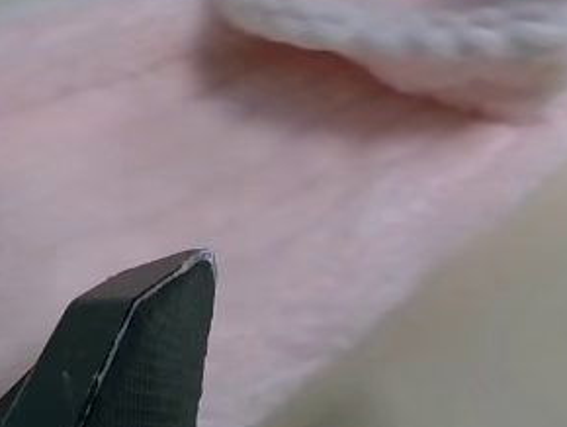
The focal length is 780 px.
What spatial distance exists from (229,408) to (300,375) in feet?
0.046

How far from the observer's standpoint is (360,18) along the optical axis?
0.525ft

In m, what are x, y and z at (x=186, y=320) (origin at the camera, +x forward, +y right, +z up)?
(0.093, -0.011, -0.013)

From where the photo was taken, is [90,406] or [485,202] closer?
[90,406]

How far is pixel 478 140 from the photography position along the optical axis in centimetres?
17.5

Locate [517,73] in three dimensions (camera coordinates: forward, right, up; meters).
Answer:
(0.157, 0.049, 0.029)

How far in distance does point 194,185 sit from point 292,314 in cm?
3.7

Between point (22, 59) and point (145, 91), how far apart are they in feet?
0.085

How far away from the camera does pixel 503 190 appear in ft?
0.565

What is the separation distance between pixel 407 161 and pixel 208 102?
4.7 cm

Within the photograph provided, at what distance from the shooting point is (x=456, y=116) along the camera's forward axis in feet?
0.582

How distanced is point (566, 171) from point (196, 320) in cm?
12.2

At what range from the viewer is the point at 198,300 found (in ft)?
0.321

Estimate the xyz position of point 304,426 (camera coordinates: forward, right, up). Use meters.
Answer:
(0.132, 0.004, -0.036)

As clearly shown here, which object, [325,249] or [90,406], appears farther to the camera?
[325,249]

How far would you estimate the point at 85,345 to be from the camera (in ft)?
0.240

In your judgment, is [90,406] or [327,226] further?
[327,226]

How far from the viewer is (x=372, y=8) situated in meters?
0.164

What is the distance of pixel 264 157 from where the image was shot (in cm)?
16.9

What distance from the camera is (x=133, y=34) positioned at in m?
0.177

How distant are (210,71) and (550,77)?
7.7 centimetres
